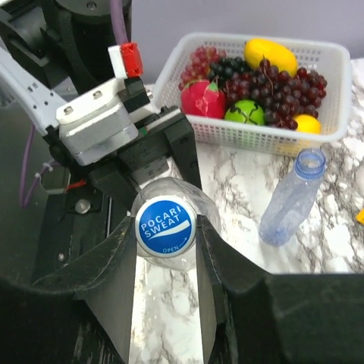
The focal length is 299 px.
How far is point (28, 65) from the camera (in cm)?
28.2
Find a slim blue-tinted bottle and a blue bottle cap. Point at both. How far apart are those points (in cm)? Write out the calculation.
Slim blue-tinted bottle: pixel (290, 199), depth ≈ 37.7 cm
Blue bottle cap: pixel (166, 225), depth ≈ 13.3 cm
Gap across the image ≈ 14.6 cm
Depth gap = 37.7 − 13.3 = 24.4 cm
Straight-line distance = √(gap across the image² + depth gap²) = √(14.6² + 24.4²) = 28.4 cm
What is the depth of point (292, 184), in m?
0.353
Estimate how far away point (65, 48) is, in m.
0.225
